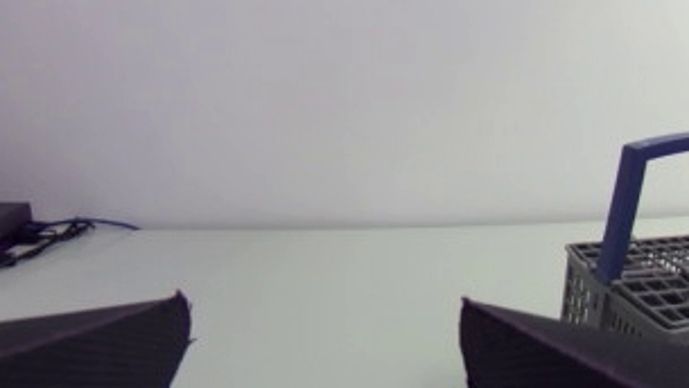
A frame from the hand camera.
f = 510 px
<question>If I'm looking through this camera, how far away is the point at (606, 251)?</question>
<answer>Its depth is about 0.291 metres.</answer>
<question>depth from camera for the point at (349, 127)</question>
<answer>0.780 metres or so.</answer>
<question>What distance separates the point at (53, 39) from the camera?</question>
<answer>0.731 metres, roughly.</answer>
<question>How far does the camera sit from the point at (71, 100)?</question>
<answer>Roughly 0.758 metres from the viewpoint.</answer>
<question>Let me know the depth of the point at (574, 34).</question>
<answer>Estimated at 0.746 metres.</answer>
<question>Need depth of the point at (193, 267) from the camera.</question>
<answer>Roughly 0.652 metres from the viewpoint.</answer>
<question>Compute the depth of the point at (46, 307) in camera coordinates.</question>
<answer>I'd say 0.513 metres.</answer>
